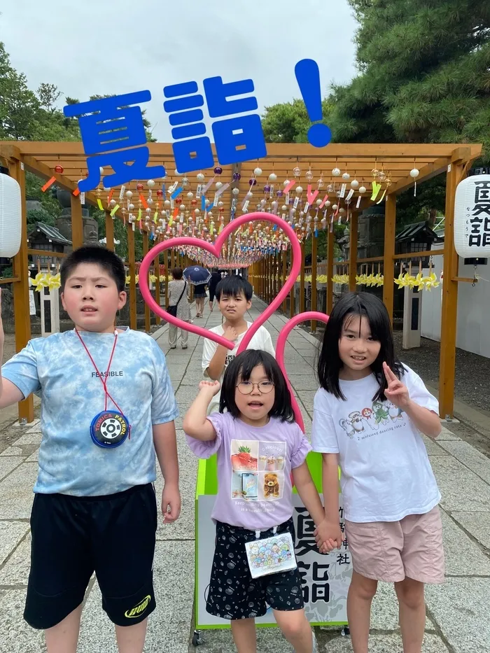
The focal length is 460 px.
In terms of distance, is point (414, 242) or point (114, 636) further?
point (414, 242)

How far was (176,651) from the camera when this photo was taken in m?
1.85

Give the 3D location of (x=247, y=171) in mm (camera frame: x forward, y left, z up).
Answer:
(6004, -32, 2034)

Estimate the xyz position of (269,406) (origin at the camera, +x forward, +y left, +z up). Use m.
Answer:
(1.59, -0.09, -0.28)

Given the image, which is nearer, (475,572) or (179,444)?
(475,572)

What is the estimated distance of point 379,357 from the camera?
65.4 inches

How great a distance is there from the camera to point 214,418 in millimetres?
1636

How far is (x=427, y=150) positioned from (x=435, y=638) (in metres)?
4.16

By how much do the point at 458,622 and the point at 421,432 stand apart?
3.40 ft

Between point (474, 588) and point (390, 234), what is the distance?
461 centimetres

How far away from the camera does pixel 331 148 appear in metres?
4.71

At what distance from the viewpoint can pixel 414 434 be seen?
65.6 inches

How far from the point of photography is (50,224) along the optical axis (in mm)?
13344

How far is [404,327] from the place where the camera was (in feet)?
29.7

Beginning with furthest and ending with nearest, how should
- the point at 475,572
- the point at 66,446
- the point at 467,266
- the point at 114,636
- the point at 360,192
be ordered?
the point at 467,266, the point at 360,192, the point at 475,572, the point at 114,636, the point at 66,446

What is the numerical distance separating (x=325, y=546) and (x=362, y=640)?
1.33 ft

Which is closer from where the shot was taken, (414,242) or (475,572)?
(475,572)

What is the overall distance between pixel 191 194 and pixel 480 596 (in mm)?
5465

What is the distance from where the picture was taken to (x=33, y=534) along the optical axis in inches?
55.8

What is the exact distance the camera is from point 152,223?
9867 millimetres

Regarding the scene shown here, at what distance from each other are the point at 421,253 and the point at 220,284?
3.39 metres

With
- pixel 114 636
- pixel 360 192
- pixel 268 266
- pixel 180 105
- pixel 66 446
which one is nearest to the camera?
pixel 66 446

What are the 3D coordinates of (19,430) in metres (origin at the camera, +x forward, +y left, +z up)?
(4.62, 2.28, -1.05)
